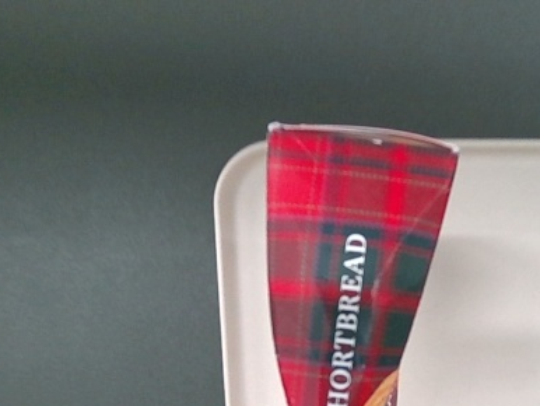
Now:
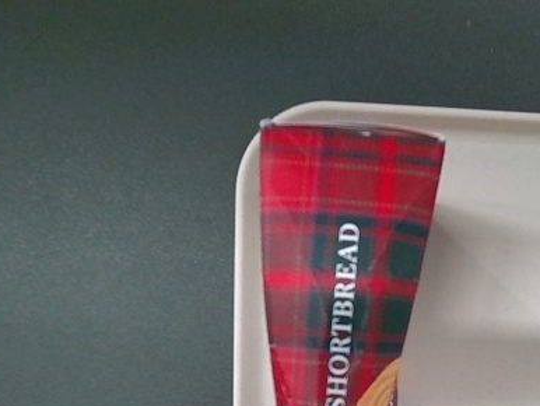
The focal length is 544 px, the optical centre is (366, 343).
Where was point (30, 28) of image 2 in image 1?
[58, 99]
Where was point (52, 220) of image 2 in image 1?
[82, 232]
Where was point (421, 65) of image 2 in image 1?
[335, 107]
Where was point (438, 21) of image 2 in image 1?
[345, 77]
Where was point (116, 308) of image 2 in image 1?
[132, 292]
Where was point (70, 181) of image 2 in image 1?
[93, 203]
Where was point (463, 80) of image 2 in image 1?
[365, 116]
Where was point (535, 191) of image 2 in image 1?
hidden
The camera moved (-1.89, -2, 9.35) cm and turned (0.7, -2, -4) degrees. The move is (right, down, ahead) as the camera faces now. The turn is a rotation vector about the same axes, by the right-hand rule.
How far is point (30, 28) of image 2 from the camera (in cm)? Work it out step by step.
Same point in image 1: (58, 99)
Lens distortion: small
Corrected for the turn = (58, 99) rotated by (-0.7, 2, 4) degrees = (101, 92)
Shift in x = 101 - 30 = 71 px
Pixels from centre = 101 - 366 = -265 px
Depth = (focal length * move right - pixels from centre * move ahead) / shift = (544 * (-1.89) - (-265) * 9.35) / 71 = (-1028.16 - (-2477.75)) / 71 = 1449.59 / 71 = 20.4 cm
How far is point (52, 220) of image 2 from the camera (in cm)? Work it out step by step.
Same point in image 1: (82, 232)
Lens distortion: small
Corrected for the turn = (82, 232) rotated by (-0.7, 2, 4) degrees = (114, 222)
Shift in x = 114 - 52 = 62 px
Pixels from centre = 114 - 366 = -252 px
Depth = (focal length * move right - pixels from centre * move ahead) / shift = (544 * (-1.89) - (-252) * 9.35) / 62 = (-1028.16 - (-2356.2)) / 62 = 1328.04 / 62 = 21.4 cm
